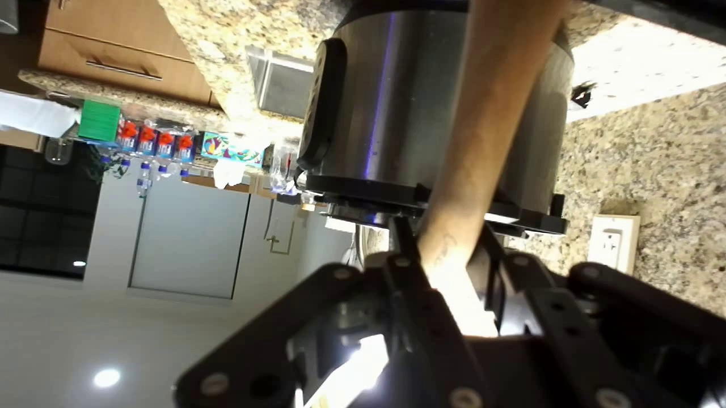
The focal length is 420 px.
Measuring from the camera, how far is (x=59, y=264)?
4.85 metres

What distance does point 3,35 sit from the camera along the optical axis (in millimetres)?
2115

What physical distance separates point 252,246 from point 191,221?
0.78 m

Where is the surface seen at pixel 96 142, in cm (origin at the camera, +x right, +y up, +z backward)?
(-91.1, 21.2, -140.7)

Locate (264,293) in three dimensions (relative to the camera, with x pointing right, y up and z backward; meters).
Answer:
(-1.298, -1.129, -5.311)

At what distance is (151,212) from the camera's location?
16.236ft

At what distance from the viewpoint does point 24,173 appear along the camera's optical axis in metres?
4.68

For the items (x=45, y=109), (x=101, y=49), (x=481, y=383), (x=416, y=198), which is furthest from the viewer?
(x=45, y=109)

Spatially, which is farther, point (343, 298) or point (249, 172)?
point (249, 172)

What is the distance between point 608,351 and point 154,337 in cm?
573.3

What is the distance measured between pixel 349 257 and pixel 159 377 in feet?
13.16

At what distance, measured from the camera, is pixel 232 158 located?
1.63 m

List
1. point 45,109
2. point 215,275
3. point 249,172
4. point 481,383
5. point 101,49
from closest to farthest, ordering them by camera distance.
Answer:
point 481,383, point 101,49, point 249,172, point 45,109, point 215,275

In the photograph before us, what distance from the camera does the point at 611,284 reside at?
11.4 centimetres

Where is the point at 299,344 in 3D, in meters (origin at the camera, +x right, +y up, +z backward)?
(-0.015, -0.032, -0.095)

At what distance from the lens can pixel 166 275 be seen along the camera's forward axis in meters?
5.06

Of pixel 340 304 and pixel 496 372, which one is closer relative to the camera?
pixel 496 372

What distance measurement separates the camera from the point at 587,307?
0.375ft

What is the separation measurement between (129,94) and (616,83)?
1260 mm

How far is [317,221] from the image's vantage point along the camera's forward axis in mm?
5247

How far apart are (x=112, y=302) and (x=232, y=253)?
1.45 metres

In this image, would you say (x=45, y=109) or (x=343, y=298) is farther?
(x=45, y=109)

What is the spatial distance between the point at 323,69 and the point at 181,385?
31.3cm
